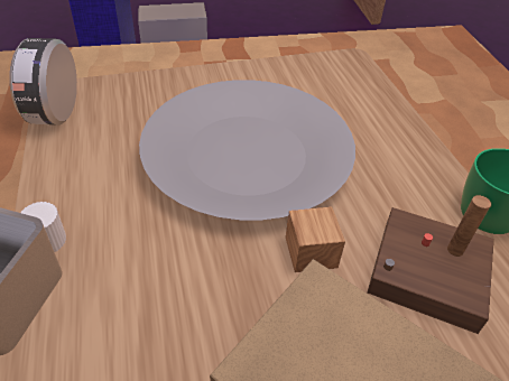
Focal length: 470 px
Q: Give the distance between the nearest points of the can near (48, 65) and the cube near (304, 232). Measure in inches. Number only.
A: 9.8
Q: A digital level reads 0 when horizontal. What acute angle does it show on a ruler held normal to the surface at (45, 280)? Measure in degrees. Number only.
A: 0
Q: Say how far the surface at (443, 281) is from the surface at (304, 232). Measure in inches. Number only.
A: 4.0
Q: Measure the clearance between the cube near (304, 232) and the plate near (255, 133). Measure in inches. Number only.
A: 0.2
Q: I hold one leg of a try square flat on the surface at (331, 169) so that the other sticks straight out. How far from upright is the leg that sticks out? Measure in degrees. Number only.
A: 25
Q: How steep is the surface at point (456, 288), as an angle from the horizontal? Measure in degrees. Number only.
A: 0
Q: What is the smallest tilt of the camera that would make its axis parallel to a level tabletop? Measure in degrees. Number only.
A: 46
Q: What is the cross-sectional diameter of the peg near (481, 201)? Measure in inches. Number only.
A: 0.5
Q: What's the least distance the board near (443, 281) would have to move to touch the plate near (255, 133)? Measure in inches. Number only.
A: 1.7
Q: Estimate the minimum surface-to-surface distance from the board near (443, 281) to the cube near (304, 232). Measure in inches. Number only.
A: 1.0
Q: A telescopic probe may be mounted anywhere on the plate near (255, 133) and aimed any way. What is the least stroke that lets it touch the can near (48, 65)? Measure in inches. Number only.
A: 3.5
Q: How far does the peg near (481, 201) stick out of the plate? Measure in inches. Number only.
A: 2.1
